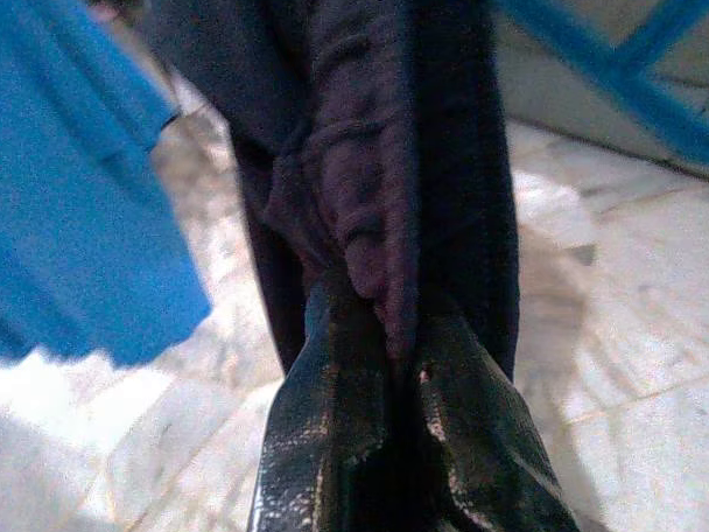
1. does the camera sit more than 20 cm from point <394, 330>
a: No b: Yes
a
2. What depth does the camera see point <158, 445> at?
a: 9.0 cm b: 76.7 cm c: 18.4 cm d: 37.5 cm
b
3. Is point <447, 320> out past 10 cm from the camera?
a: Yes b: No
b
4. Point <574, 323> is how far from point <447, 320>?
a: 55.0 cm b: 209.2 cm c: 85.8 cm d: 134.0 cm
c
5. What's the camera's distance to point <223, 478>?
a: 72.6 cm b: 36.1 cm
a
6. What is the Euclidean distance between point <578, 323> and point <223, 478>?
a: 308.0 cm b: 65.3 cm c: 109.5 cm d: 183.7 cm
b
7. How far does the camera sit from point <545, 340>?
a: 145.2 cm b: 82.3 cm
b
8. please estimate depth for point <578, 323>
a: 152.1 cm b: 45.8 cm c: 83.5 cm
c
